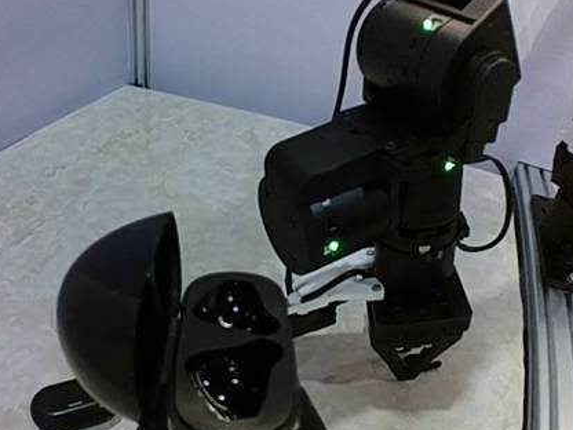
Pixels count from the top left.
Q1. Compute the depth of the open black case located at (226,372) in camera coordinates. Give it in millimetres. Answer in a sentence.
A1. Measured from the camera, the open black case located at (226,372) is 72 mm away.

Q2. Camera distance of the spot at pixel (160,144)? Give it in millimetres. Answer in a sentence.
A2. From where the picture was taken, the spot at pixel (160,144) is about 652 mm away.

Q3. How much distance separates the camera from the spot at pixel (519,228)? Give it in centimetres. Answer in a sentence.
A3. The range from the camera to the spot at pixel (519,228) is 57.2 cm.

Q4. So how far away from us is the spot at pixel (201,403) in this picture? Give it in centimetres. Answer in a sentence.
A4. Seen from the camera, the spot at pixel (201,403) lies at a depth of 6.5 cm.

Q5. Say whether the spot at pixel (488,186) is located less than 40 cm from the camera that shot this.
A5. no

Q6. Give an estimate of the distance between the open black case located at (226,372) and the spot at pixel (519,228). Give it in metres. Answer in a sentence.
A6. In the real scene, the open black case located at (226,372) and the spot at pixel (519,228) are separated by 0.592 m, point to point.

